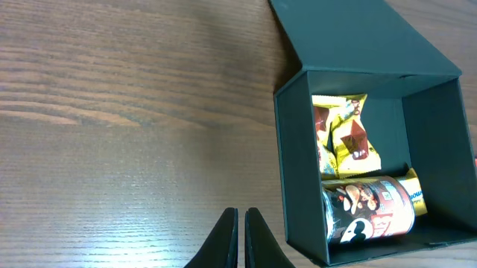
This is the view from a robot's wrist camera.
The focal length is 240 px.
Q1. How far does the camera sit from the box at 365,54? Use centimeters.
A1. 26.4 cm.

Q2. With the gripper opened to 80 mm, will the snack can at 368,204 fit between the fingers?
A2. Yes.

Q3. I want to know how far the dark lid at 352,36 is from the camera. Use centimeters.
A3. 28.4 cm.

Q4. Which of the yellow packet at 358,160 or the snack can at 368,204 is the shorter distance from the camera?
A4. The snack can.

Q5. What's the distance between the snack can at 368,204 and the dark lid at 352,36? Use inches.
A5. 7.5 in.

